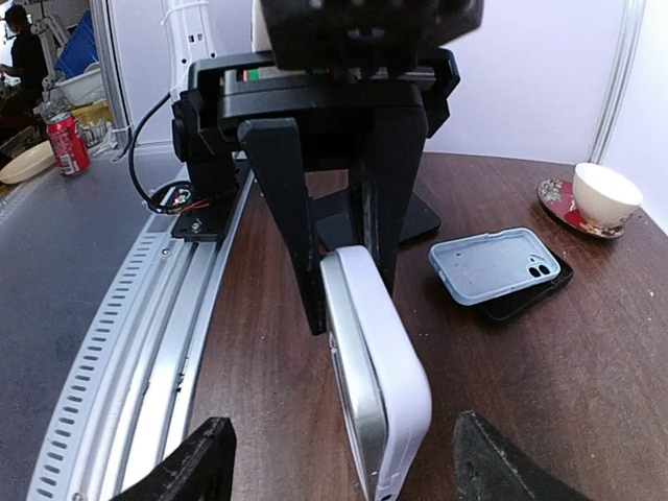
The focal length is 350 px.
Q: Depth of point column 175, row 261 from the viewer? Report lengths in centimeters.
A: 36.3 cm
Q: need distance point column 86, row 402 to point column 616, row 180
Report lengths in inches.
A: 28.1 in
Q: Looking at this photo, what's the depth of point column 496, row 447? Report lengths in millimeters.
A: 69 mm
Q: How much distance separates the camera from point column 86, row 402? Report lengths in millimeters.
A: 224 mm
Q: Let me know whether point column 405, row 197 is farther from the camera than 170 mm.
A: no
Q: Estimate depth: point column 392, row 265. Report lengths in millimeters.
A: 124 mm
